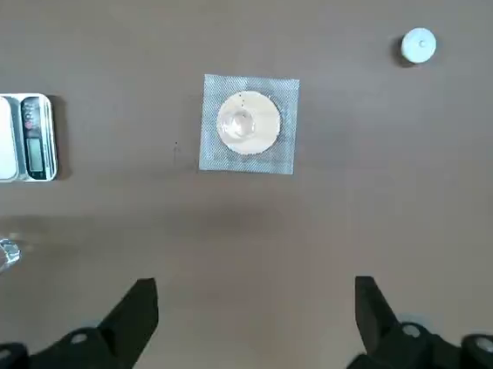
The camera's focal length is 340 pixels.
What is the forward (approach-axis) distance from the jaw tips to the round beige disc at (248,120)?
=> ~29.2 centimetres
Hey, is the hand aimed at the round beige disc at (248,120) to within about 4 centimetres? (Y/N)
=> N
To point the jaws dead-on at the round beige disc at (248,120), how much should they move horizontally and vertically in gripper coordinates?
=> left by 3.1 centimetres, up by 7.3 centimetres
